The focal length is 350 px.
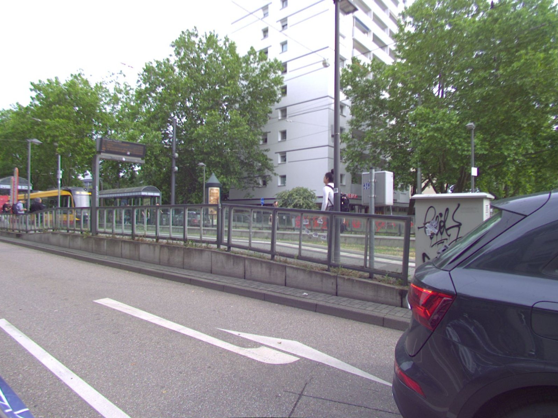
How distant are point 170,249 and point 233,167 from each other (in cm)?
2956

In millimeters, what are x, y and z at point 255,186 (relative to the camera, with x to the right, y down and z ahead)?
(-3136, -2872, 46527)

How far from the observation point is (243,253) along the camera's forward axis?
686 cm

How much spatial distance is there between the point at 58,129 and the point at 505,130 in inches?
1672

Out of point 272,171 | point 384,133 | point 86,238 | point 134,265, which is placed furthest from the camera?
point 272,171

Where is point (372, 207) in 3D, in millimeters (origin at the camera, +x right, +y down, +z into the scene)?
(1381, -18, 5182)

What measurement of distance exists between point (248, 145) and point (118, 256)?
2944 cm

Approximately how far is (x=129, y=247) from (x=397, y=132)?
30.0 metres

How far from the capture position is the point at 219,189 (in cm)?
3303

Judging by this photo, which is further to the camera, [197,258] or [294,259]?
[197,258]

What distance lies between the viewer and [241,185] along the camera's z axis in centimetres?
3949

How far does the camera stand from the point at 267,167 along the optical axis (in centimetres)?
3977

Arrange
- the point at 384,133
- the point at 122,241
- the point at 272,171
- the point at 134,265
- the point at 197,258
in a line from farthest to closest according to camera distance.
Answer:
the point at 272,171 > the point at 384,133 > the point at 122,241 > the point at 134,265 > the point at 197,258

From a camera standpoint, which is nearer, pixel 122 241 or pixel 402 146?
pixel 122 241

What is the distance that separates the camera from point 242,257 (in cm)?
662

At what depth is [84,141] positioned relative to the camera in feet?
127

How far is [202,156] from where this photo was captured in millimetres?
35938

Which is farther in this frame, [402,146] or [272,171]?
[272,171]

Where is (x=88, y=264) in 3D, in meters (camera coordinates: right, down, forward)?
(-5.39, 1.54, 9.72)

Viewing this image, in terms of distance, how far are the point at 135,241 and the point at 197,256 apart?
2838mm

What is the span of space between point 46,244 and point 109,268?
23.1 ft

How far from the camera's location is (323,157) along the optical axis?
39.8 meters

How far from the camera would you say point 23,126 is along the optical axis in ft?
138
